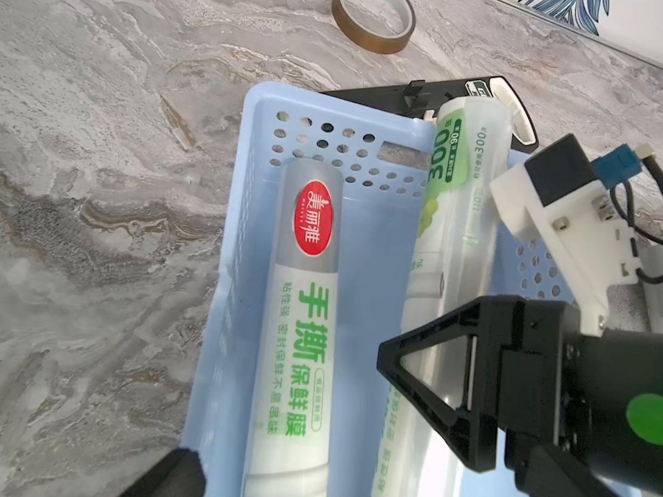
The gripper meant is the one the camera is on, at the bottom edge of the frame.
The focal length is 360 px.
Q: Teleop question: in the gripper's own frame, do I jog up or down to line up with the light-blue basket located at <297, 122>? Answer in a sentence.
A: In the gripper frame, the vertical direction toward the light-blue basket located at <297, 122> is up.
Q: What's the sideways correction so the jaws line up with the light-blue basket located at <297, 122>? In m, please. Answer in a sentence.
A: The side offset from the fingertips to the light-blue basket located at <297, 122> works out to 0.046 metres left.
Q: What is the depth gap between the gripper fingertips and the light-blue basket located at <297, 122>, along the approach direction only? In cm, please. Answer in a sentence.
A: The fingertips would come level with the light-blue basket located at <297, 122> after a forward move of 18.8 centimetres.
